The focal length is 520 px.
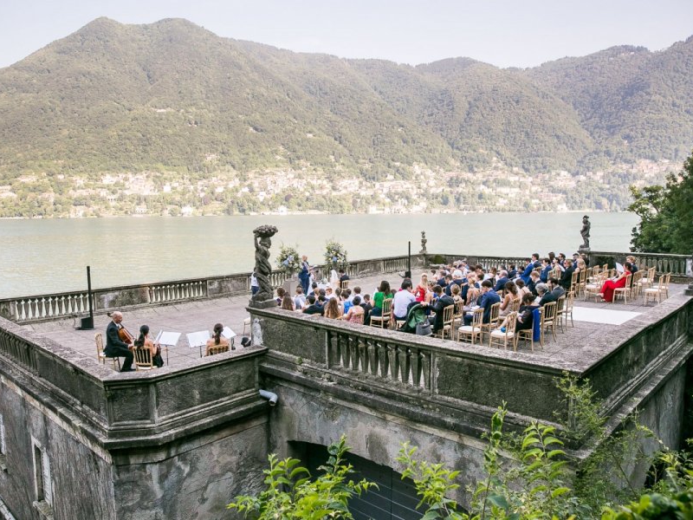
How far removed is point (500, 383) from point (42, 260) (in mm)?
79121

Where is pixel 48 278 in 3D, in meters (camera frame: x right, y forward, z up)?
(-32.93, 56.55, -2.07)

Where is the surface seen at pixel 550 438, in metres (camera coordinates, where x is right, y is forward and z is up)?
(1.23, 3.18, -1.08)

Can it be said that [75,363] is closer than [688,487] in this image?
No

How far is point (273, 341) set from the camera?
8.59 metres

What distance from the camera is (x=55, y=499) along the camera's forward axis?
8.70 m

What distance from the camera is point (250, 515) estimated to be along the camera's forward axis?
26.4ft

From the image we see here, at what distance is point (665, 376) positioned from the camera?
26.3 ft

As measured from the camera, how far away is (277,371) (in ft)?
27.2

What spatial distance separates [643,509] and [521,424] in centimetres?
419

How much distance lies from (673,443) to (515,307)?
3.80m

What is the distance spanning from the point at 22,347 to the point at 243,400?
431 centimetres

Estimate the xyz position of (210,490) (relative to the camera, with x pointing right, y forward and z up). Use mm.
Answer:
(-2015, 7679, -3417)

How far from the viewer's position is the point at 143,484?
690 centimetres

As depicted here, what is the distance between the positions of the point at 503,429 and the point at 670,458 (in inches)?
98.1

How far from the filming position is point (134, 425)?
22.4ft

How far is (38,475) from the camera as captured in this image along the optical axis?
30.4 feet

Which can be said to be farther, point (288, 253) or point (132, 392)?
point (288, 253)

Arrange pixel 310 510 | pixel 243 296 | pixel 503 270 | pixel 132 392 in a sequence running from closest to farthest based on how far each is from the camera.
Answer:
pixel 310 510, pixel 132 392, pixel 503 270, pixel 243 296

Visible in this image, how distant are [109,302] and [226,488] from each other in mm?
9455

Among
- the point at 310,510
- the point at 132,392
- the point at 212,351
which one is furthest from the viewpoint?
the point at 212,351

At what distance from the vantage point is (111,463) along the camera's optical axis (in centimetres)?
678
